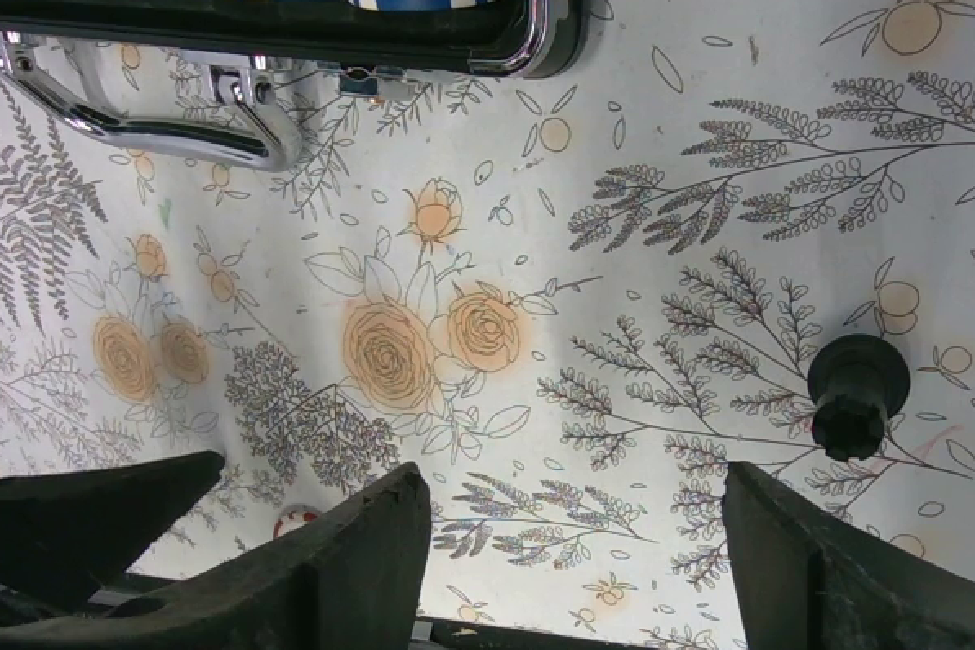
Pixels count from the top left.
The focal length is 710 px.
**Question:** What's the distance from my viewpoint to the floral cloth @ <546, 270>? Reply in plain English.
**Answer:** I'd estimate 209 mm.

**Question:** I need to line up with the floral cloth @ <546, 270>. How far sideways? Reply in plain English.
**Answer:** Around 9 mm left.

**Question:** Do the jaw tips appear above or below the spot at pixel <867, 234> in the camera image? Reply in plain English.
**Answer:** In the camera image, the jaw tips are below the spot at pixel <867, 234>.

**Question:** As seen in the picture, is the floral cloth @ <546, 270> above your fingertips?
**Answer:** Yes.

